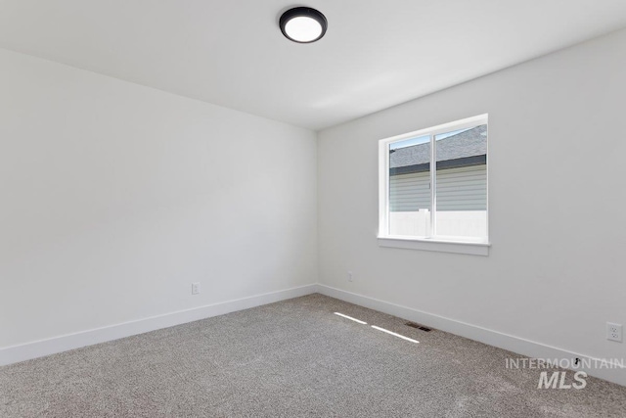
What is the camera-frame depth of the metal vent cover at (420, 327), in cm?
310.9
